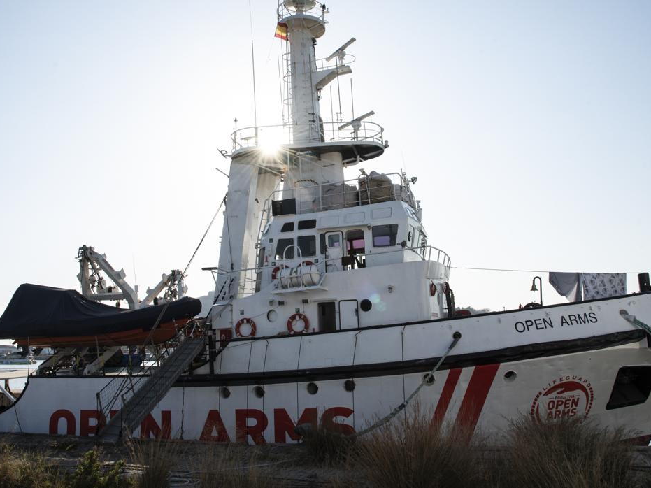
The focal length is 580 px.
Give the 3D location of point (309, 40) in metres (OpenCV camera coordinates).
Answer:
(-0.47, -5.93, 17.05)

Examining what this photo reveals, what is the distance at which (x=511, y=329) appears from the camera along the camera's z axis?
10447 mm

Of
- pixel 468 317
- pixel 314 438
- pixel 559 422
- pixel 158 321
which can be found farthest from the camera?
pixel 158 321

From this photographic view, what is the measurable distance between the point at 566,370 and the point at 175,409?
8027 millimetres

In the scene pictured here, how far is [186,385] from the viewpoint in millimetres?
12583

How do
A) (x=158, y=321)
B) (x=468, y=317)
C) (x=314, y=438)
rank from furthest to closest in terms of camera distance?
(x=158, y=321)
(x=468, y=317)
(x=314, y=438)

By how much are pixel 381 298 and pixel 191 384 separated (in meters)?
4.49

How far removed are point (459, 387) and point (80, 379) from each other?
29.3ft

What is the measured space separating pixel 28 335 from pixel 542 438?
12359 mm

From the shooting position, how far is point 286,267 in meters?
13.0

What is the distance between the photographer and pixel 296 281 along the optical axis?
39.8ft

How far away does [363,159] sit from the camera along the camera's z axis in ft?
53.1

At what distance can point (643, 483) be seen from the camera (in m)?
6.11

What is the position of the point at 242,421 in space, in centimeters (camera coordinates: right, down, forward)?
(-168, 361, 1187)

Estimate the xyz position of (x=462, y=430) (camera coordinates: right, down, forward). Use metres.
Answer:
(1.75, 2.39, 7.47)

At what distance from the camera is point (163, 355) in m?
13.5

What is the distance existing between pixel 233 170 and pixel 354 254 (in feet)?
17.0

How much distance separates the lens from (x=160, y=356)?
13696mm

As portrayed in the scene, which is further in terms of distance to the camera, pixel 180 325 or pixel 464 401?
pixel 180 325

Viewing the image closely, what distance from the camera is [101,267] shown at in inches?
854

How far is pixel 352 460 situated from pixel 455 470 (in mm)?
1555

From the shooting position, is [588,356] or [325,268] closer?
[588,356]

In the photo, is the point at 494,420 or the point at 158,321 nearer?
the point at 494,420
